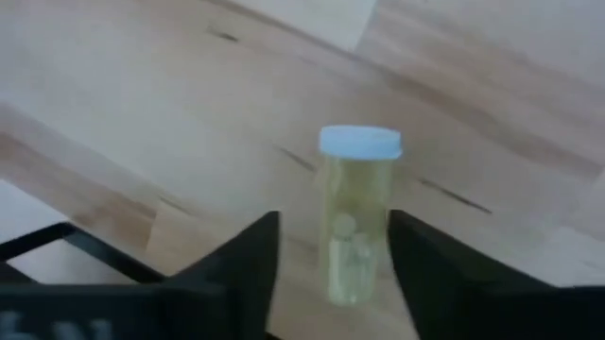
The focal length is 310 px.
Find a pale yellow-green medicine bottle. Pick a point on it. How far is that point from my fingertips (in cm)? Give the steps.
Where the fingertips would meet: pixel (334, 223), depth ≈ 10.9 cm
Pale yellow-green medicine bottle: pixel (360, 149), depth ≈ 10.2 cm
Forward = object depth - fingertip depth = 10.2 - 10.9 = -0.7 cm
Right of the fingertips ≈ 0.8 cm
Down from the fingertips ≈ -2.6 cm
Straight-line distance = √(forward² + right² + down²) = √((-0.7)² + 0.8² + (-2.6)²) = 2.8 cm
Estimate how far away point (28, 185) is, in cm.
16.4
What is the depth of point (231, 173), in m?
0.133
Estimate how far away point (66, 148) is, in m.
0.152
